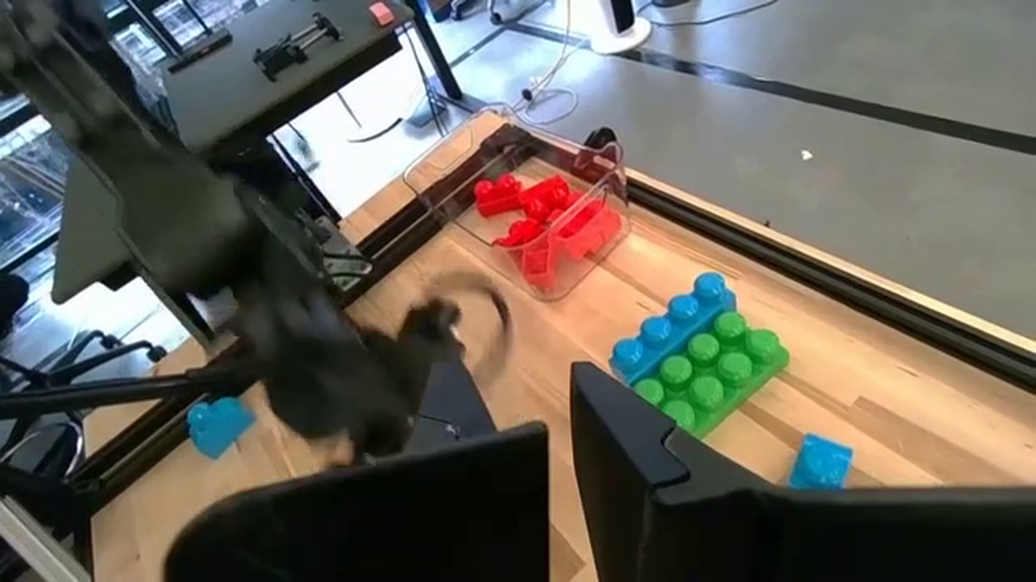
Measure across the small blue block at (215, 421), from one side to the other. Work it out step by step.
Real span ≈ 5.6 cm
Opposite edges: (199, 405), (233, 439)
Span in the image = √((233 - 199)² + (439 - 405)²) = 48 px
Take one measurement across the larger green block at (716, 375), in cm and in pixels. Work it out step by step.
Real span ≈ 6.4 cm
Opposite edges: (688, 342), (740, 403)
Span in the image = √((740 - 688)² + (403 - 342)²) = 80 px
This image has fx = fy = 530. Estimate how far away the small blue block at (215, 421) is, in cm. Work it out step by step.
Depth = focal length · real span / span in the image = 530 · 5.6 / 48 = 61.8 cm
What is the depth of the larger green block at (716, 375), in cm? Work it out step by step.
Depth = focal length · real span / span in the image = 530 · 6.4 / 80 = 42.4 cm
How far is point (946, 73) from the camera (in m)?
1.778
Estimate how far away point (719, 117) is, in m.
2.032
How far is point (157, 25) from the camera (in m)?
2.729
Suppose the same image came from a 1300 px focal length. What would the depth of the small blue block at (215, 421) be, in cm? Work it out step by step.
Depth = focal length · real span / span in the image = 1300 · 5.6 / 48 = 151.7 cm
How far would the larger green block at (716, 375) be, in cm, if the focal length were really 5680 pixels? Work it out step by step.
Depth = focal length · real span / span in the image = 5680 · 6.4 / 80 = 454.4 cm
